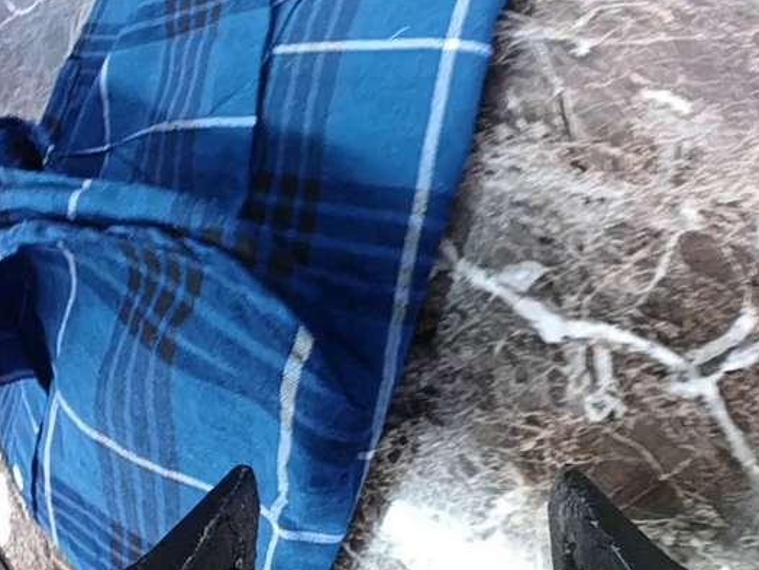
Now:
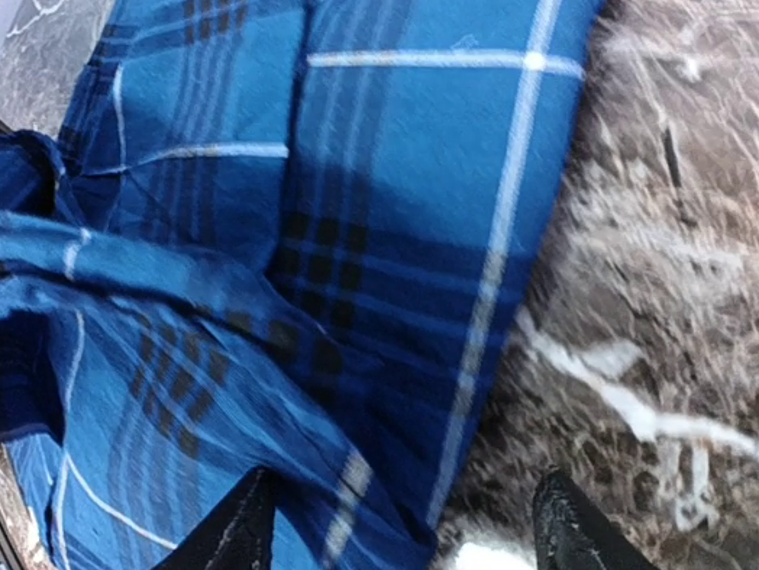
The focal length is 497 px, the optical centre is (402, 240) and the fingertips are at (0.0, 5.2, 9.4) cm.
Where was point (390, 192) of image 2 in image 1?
[338, 150]
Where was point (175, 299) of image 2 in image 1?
[162, 224]
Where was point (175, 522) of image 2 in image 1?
[152, 437]
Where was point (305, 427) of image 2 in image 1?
[263, 313]
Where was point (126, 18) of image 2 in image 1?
[107, 17]
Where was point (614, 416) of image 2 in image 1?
[526, 324]
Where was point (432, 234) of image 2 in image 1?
[372, 179]
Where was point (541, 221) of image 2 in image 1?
[456, 165]
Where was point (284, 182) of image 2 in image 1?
[253, 146]
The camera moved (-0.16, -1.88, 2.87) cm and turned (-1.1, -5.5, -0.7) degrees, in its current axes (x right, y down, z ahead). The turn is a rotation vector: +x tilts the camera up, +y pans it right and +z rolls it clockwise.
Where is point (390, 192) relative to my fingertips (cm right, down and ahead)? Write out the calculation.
Match in image 1: (338, 150)
Lens distortion: small
Without the rotation = (338, 150) rotated by (1.1, 5.5, 0.7) degrees = (387, 140)
Disparity in y = 140 - 192 = -52 px
Pixels from centre = 140 - 240 = -100 px
Depth = (focal length · move down - pixels from centre · move ahead) / disparity = (497 · (-1.88) - (-100) · 2.87) / (-52) = (-934.36 - (-287)) / (-52) = -647.36 / (-52) = 12.4 cm
Right of the camera = (x - centre x) · depth / focal length = (390 - 402) · 12.4 / 497 = -0.3 cm
Down from the camera = (y - centre y) · depth / focal length = (192 - 240) · 12.4 / 497 = -1.2 cm
Offset = (right, down, depth) - fingertips = (-0.3, -1.2, 12.4) - (0.0, 5.2, 9.4) = (-0.3, -6.4, 3.0) cm
Would the fingertips close on that exact spot? no
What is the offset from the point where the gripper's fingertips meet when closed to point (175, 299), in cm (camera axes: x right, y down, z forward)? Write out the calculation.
Match in image 1: (162, 224)
Lens distortion: too large to triangulate
Estimated depth ≈ 10.2 cm
Right of the camera ≈ -5.0 cm
Down from the camera ≈ 1.3 cm
Offset = (right, down, depth) - fingertips = (-5.0, 1.3, 10.2) - (0.0, 5.2, 9.4) = (-5.0, -3.9, 0.8) cm
Would the fingertips close on that exact spot? no
